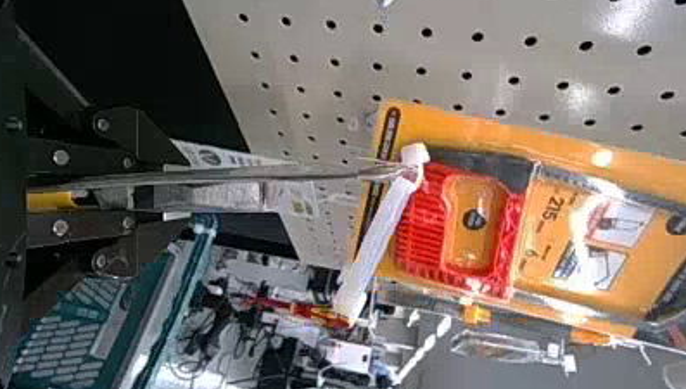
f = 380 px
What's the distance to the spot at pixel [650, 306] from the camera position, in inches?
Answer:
9.2 inches
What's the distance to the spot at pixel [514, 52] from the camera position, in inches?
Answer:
8.3 inches
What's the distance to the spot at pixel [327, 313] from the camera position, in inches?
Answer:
21.8 inches
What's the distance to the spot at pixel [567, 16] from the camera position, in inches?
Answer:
7.4 inches
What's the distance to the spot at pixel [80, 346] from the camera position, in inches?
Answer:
16.9 inches
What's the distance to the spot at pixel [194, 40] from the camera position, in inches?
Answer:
10.5 inches
